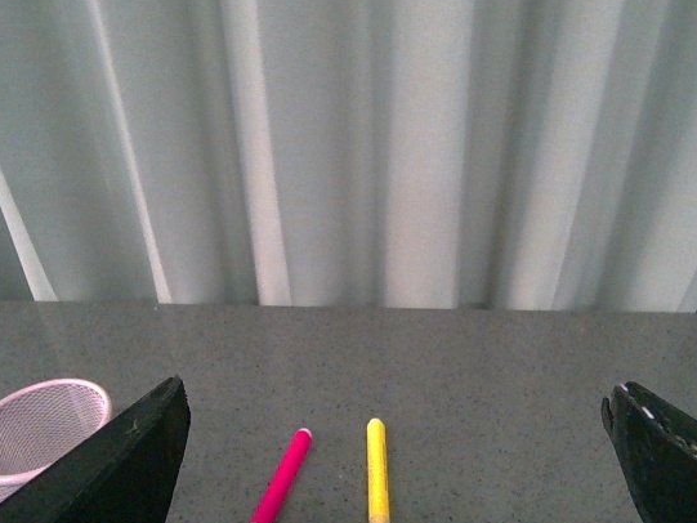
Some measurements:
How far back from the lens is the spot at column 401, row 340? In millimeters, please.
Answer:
about 584mm
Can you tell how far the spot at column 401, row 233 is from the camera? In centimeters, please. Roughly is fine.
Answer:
about 60cm
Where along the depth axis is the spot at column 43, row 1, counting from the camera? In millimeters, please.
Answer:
about 516mm
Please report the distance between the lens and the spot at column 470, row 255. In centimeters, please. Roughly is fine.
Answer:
about 63cm
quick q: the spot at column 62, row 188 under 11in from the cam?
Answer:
no
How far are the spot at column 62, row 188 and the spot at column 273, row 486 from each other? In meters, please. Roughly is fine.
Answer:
about 0.44m
